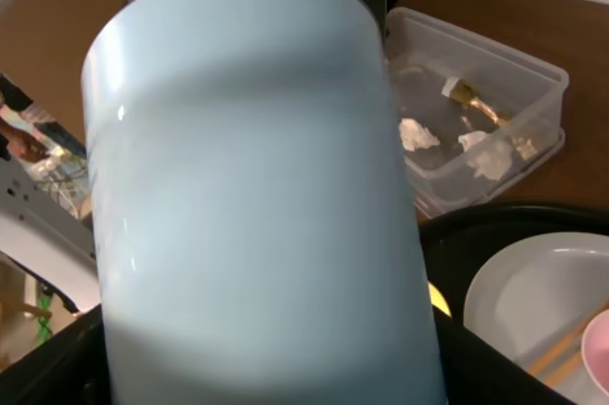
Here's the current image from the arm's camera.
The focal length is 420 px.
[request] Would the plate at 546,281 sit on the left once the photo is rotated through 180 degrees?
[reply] yes
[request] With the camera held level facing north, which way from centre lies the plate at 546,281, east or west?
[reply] east
